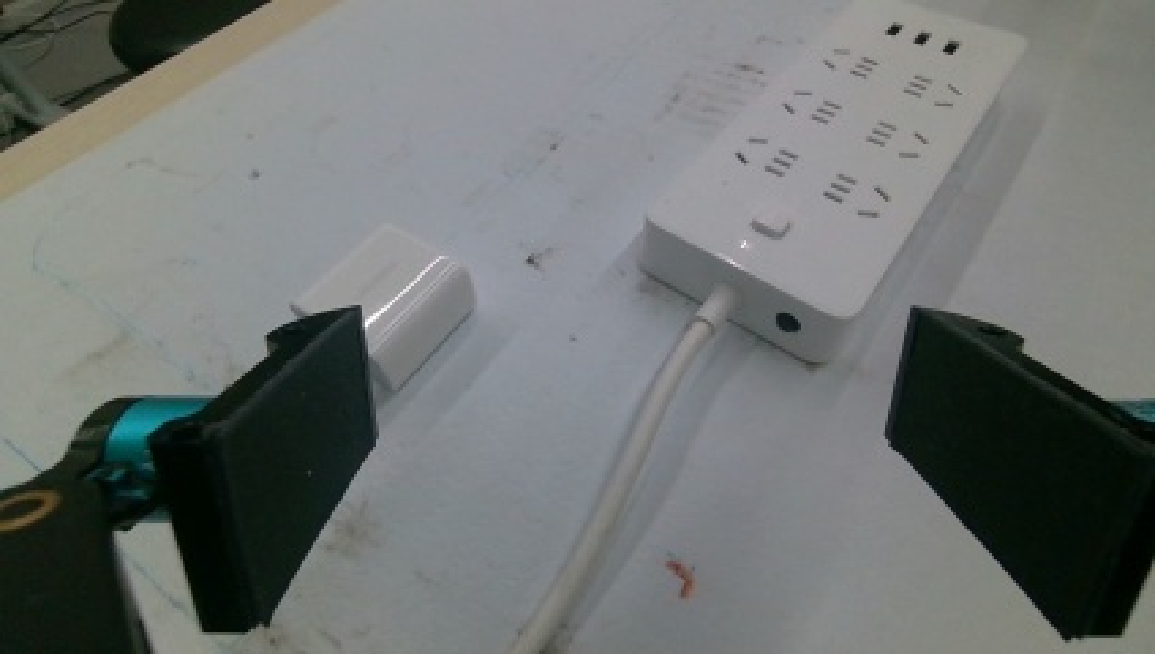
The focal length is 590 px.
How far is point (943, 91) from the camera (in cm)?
26.4
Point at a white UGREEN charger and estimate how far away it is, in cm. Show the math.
Location: (396, 279)
Opposite edges: (346, 260), (439, 343)
Span in the image = √((439 - 346)² + (343 - 260)²) = 125 px
Physical span ≈ 4.7 cm
Distance from the camera = focal length × physical span / span in the image = 590 × 4.7 / 125 = 22.2 cm
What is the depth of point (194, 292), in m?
0.251
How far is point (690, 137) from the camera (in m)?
0.297
